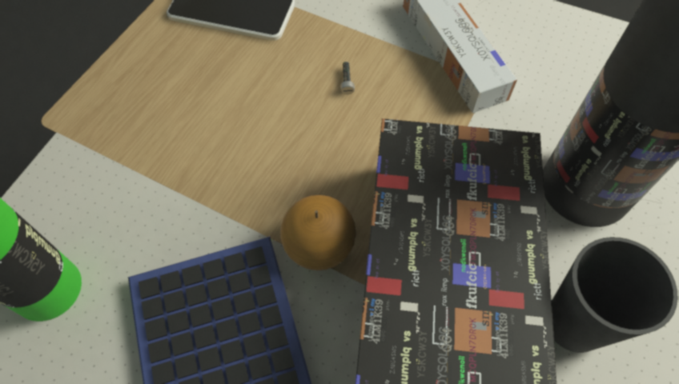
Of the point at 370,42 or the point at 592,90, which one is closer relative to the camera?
the point at 592,90

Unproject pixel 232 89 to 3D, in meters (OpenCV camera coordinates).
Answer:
(-0.117, -0.112, 0.621)

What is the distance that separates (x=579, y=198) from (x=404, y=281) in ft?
0.642

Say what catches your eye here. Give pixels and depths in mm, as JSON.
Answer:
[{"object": "cup", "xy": [613, 294], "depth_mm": 469}]

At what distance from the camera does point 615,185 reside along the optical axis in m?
0.472

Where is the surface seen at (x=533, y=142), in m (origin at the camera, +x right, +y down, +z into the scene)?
(0.165, -0.042, 0.484)

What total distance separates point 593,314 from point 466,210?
0.118m

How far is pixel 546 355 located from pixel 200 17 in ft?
1.688

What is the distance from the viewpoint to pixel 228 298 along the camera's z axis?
489mm

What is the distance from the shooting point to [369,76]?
2.061 ft

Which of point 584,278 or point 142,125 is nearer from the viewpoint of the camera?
point 584,278

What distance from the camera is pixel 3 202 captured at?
0.405 meters

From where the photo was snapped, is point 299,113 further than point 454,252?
Yes

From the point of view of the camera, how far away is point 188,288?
49.3cm

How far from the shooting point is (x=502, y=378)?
15.35 inches

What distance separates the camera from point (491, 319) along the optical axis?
1.345 ft

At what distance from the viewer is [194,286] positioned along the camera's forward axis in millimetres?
498

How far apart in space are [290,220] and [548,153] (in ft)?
0.914
